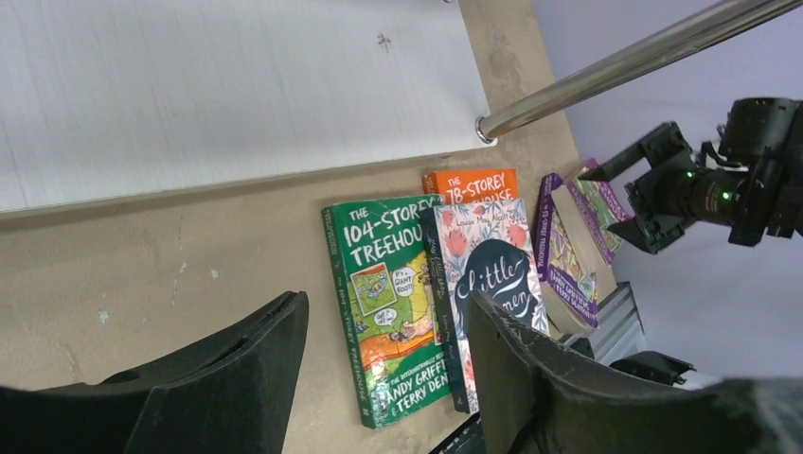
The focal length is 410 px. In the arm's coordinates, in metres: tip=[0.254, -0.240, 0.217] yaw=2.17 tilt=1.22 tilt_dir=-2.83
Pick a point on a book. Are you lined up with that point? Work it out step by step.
Book: at (375, 235)
Where the gripper would land if lowered vertically: (252, 321)
Gap right in the image ≈ 0.114 m
Gap up in the image ≈ 0.085 m
Image right, in the arm's axes = (cos(yaw), sin(yaw)) = (cos(2.17), sin(2.17)) = (-0.564, 0.826)
Image up, in the arm's axes = (-sin(yaw), cos(yaw)) = (-0.826, -0.564)
Move = gap right * image right + gap up * image up = 0.114 * (-0.564, 0.826) + 0.085 * (-0.826, -0.564) = (-0.135, 0.046) m
New position = tip + move = (0.254, -0.240) + (-0.135, 0.046) = (0.119, -0.194) m
Distance to move = sqrt((-0.135)^2 + 0.046^2) = 0.143 m
Lined up (within 0.02 m)? 0.143 >= 0.02, so no
